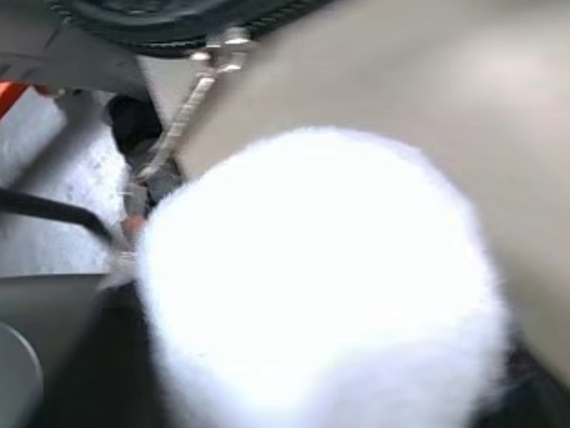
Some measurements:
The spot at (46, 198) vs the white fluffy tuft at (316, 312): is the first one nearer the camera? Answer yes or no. No
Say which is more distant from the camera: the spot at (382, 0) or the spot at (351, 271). The spot at (382, 0)
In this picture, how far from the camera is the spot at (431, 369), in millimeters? 65 mm
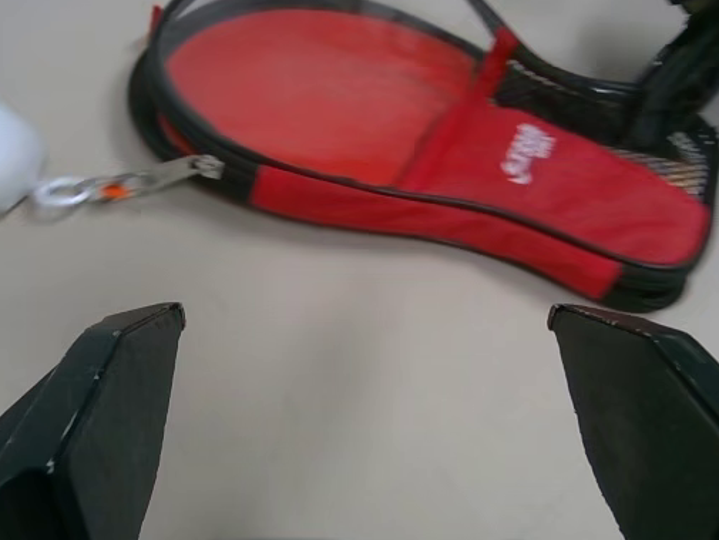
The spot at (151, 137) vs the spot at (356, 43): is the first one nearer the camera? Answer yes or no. Yes
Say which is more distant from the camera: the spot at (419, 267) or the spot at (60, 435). The spot at (419, 267)
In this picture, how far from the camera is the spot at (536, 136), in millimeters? 262 mm
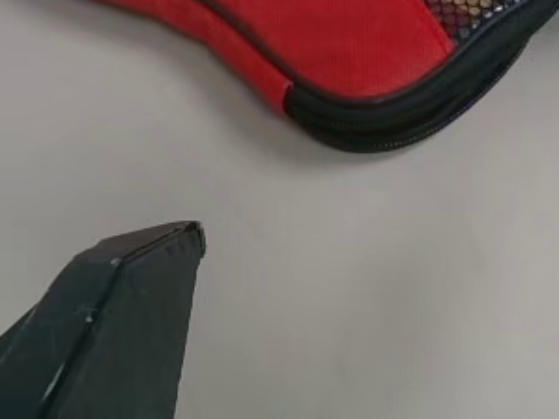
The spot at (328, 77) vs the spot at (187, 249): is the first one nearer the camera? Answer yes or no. No
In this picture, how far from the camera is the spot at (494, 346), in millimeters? 191 mm
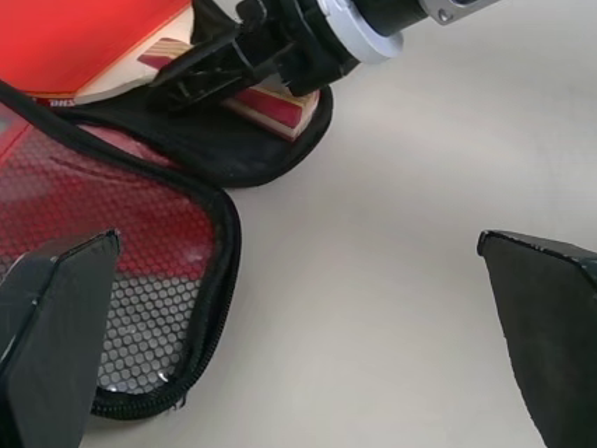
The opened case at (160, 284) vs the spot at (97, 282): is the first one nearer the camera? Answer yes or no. No
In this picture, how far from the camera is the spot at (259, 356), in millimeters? 212 mm
